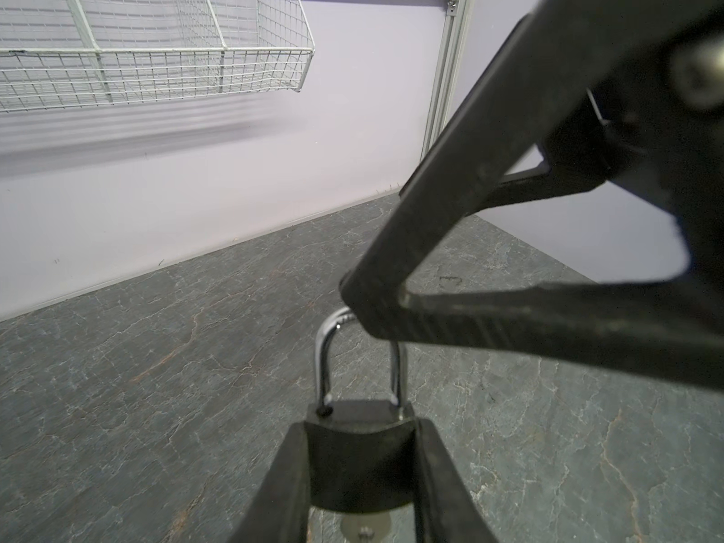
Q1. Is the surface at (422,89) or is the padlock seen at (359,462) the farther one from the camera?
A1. Farther: the surface at (422,89)

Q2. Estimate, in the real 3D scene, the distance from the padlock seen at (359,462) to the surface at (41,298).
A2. Around 23.4 in, point to point.

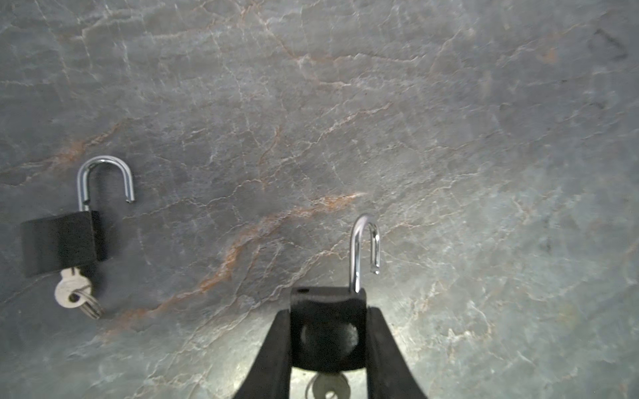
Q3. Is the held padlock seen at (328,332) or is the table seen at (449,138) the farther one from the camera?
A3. Farther: the table

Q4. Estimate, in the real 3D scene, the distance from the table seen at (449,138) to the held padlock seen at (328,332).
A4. Around 6.5 in, point to point.

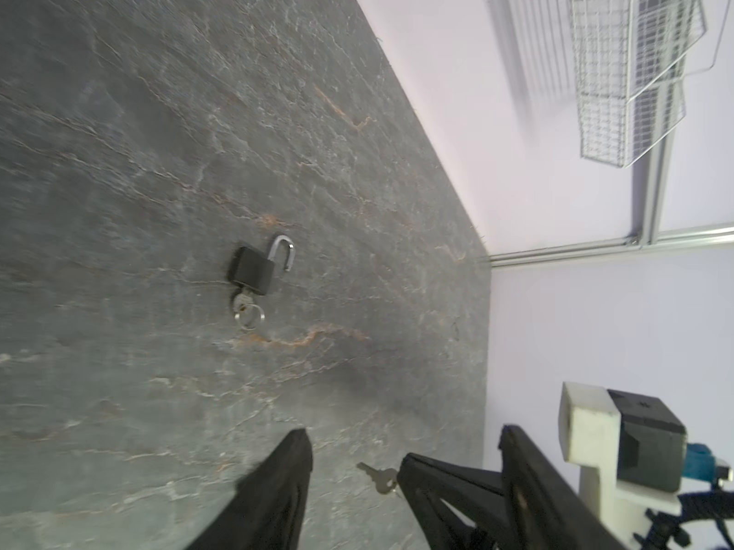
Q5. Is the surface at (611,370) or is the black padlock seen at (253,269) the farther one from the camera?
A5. Farther: the surface at (611,370)

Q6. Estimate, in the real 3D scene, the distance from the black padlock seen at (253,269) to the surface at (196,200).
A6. Around 2.5 in, point to point.

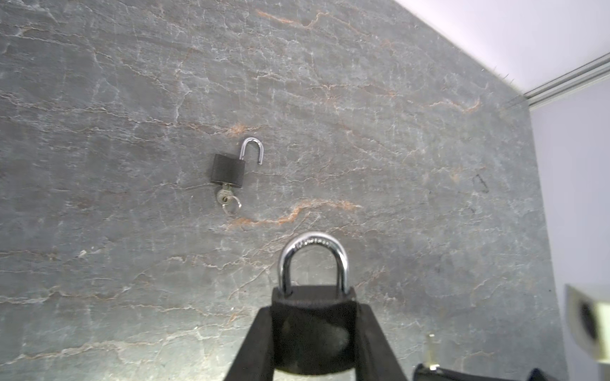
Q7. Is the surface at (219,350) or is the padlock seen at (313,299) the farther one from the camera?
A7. Farther: the surface at (219,350)

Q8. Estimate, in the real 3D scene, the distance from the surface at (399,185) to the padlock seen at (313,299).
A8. Around 12.5 in, point to point.

